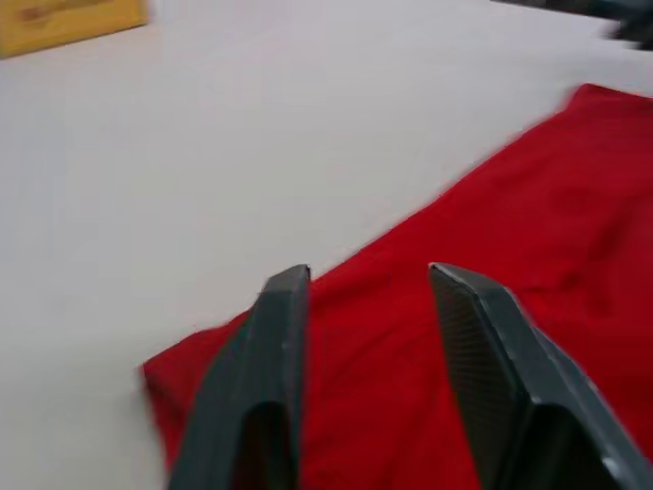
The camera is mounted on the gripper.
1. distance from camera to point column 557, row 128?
31.1 cm
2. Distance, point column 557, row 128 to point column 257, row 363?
33.3 cm
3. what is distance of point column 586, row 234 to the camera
21.7 cm
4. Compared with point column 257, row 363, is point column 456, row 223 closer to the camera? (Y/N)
N
